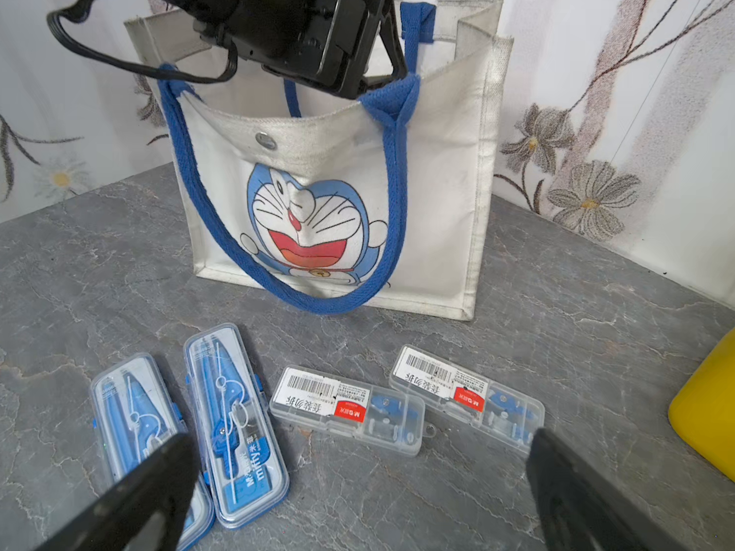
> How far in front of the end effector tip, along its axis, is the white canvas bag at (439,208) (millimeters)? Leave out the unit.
196
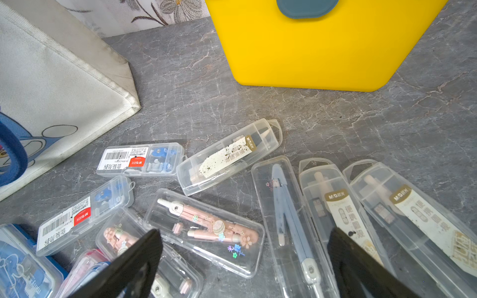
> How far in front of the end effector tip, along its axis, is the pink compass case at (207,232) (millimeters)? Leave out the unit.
61
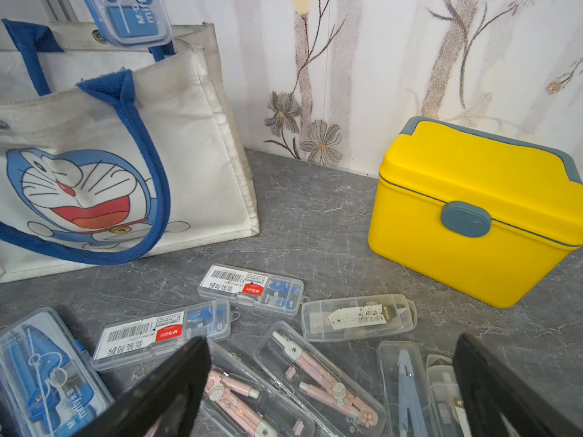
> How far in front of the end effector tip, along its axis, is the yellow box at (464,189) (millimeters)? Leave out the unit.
177
